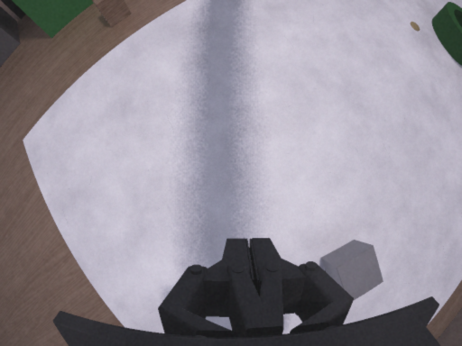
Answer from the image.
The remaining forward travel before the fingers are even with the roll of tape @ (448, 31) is 14.5 centimetres.
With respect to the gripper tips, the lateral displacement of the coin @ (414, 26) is 27.5 centimetres to the right.
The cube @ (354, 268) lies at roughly 15.8 centimetres from the camera.
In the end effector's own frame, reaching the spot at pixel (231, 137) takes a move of 0.6 centimetres to the left, 4.6 centimetres up and 12.0 centimetres forward.
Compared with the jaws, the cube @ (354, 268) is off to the right.
